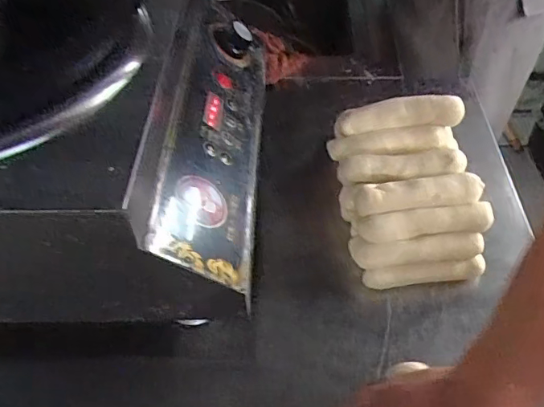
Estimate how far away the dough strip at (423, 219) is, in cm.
51.6
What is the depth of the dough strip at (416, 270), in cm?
53.3
